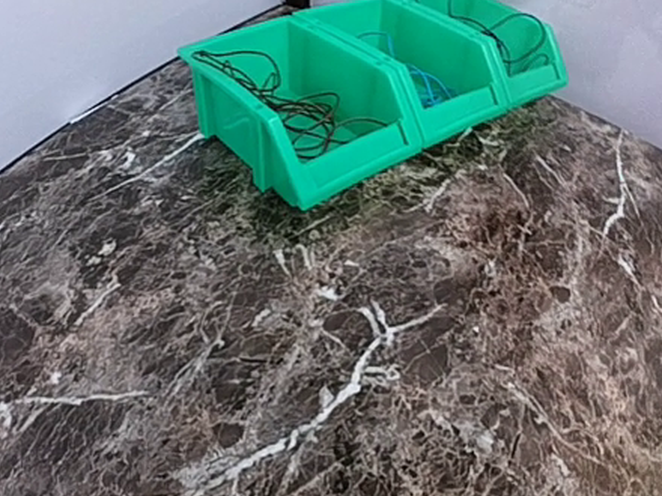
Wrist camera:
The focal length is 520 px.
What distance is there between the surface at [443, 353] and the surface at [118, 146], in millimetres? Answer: approx. 330 millimetres
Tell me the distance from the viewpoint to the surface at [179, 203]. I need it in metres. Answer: approx. 0.39 metres
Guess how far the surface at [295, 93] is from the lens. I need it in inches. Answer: approx. 19 inches
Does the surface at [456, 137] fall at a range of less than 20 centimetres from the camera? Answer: nope
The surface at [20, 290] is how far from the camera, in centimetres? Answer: approx. 32 centimetres
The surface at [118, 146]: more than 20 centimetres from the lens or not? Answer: yep
